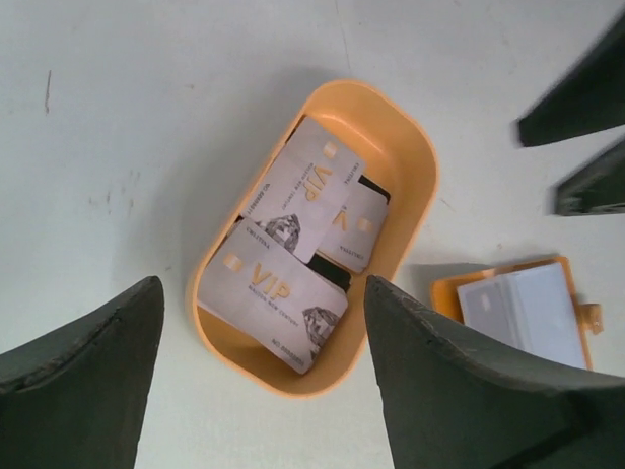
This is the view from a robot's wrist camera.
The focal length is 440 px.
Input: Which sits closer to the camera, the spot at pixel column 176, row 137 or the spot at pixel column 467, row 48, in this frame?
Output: The spot at pixel column 176, row 137, I think.
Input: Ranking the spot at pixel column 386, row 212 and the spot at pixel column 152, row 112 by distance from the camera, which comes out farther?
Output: I think the spot at pixel column 386, row 212.
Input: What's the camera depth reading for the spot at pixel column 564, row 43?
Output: About 43.3 cm.
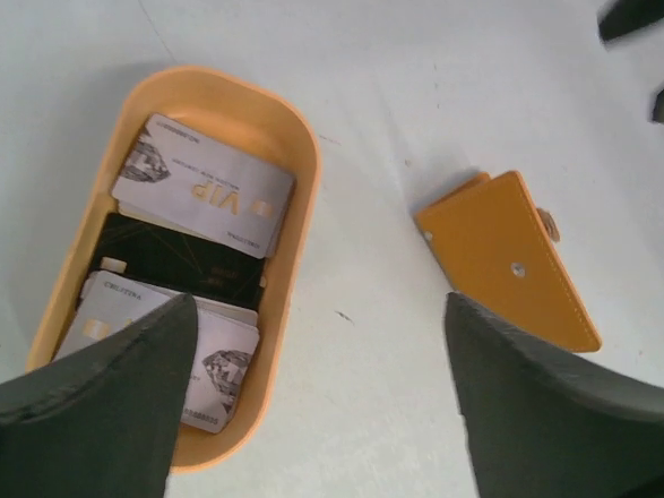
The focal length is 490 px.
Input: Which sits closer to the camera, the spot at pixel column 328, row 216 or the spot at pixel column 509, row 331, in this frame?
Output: The spot at pixel column 509, row 331, I think.
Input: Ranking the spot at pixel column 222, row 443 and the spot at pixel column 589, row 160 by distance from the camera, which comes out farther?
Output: I think the spot at pixel column 589, row 160.
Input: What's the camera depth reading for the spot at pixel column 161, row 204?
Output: About 25.3 cm.
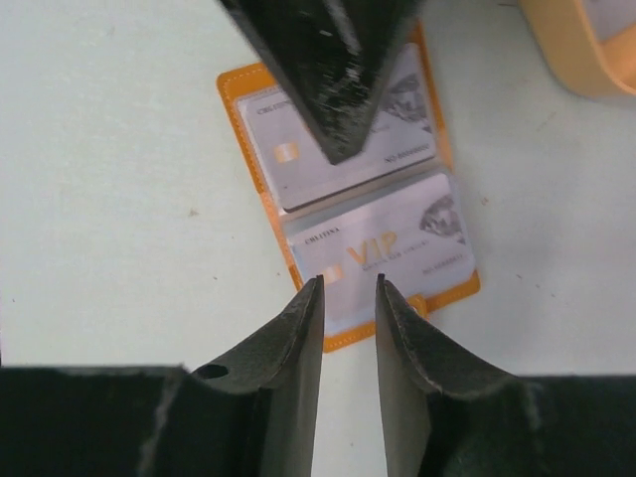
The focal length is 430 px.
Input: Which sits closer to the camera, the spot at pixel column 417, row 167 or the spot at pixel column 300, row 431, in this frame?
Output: The spot at pixel column 300, row 431, I think.
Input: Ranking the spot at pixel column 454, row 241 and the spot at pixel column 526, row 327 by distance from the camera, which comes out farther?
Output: I think the spot at pixel column 526, row 327.
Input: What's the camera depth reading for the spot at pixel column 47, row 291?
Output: About 22.1 cm.
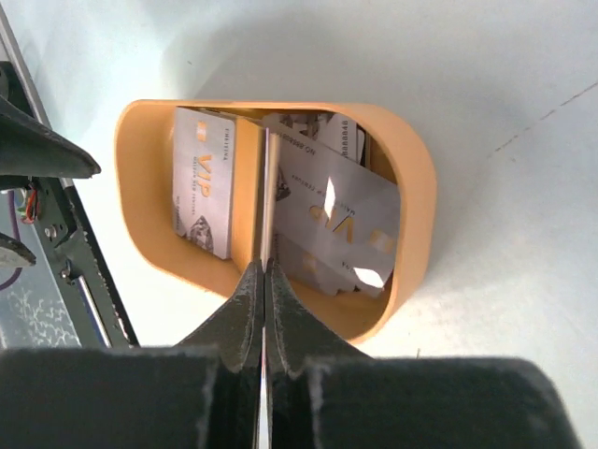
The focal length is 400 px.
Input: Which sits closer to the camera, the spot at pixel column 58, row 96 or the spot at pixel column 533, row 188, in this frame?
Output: The spot at pixel column 533, row 188, I think.
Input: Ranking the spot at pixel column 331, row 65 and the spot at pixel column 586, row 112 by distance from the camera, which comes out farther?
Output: I think the spot at pixel column 331, row 65.
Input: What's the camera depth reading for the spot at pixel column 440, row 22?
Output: About 16.1 cm.
